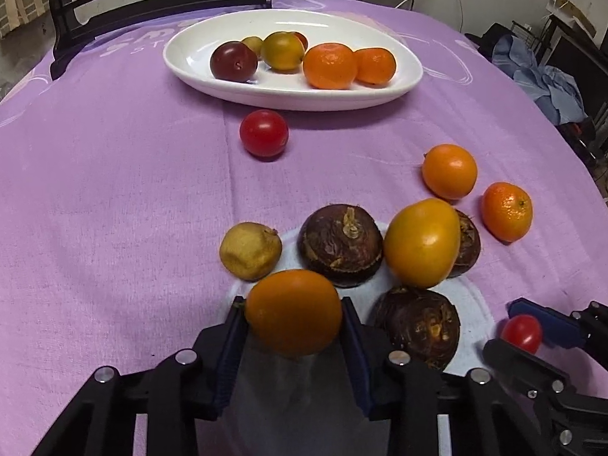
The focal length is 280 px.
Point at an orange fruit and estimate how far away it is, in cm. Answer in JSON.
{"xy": [294, 307], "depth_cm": 9.8}
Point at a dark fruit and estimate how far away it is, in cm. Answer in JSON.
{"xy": [339, 240], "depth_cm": 12.3}
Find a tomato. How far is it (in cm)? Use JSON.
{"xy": [264, 130], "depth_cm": 15.5}
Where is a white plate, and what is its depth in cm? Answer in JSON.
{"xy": [186, 54], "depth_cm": 22.1}
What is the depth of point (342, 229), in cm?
12.8
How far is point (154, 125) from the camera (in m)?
0.184
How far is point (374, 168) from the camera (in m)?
0.177
